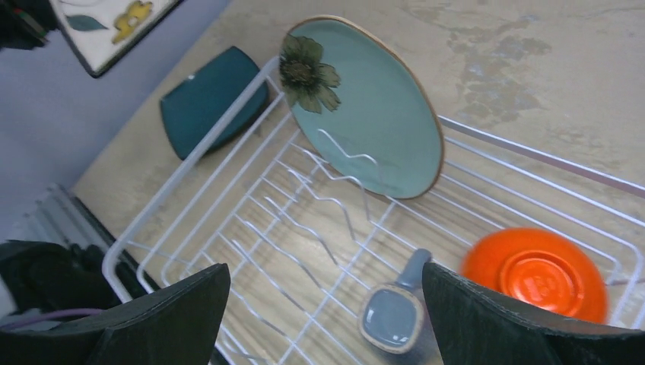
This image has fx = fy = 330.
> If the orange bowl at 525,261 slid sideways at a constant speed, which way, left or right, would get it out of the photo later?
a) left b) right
a)
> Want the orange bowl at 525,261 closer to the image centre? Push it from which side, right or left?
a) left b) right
b)
